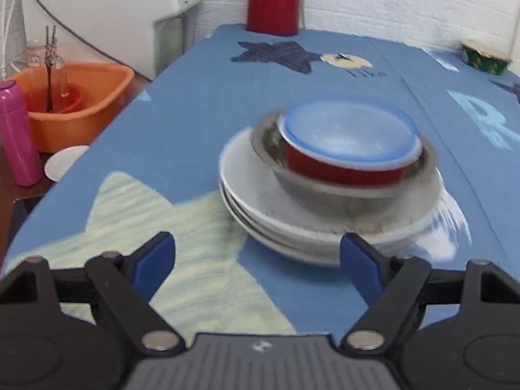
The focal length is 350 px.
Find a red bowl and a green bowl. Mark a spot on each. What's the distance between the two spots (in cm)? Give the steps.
Red bowl: at (302, 164), depth ≈ 23.5 cm
Green bowl: at (477, 56), depth ≈ 77.4 cm
Offset across the image ≈ 58.9 cm
Depth offset = 77.4 - 23.5 = 53.9 cm
Straight-line distance = √(offset across the image² + depth offset²) = √(58.9² + 53.9²) = 79.8 cm
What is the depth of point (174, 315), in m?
0.200
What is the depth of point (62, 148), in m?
0.617
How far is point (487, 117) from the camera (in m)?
0.509
